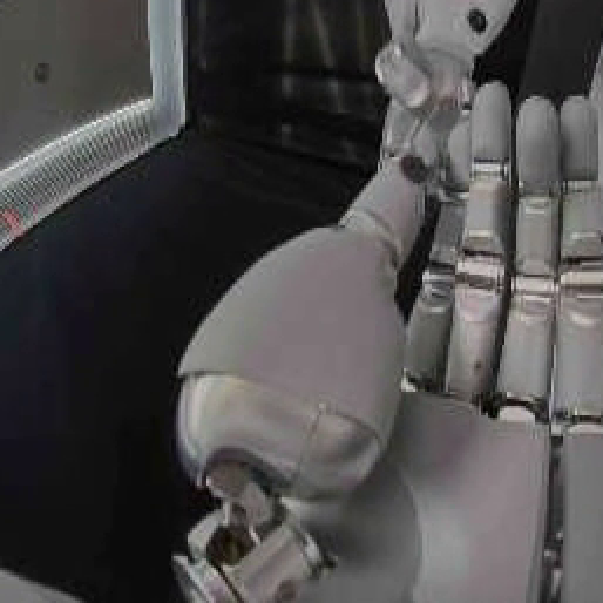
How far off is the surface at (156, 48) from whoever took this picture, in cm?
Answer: 142.3 centimetres
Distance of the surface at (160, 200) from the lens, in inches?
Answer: 53.7 inches
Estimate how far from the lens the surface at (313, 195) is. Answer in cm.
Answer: 140.9 centimetres
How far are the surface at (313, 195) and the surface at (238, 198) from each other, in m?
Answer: 0.339 metres
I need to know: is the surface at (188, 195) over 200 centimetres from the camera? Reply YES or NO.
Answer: NO
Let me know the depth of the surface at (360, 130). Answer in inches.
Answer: 53.3 inches
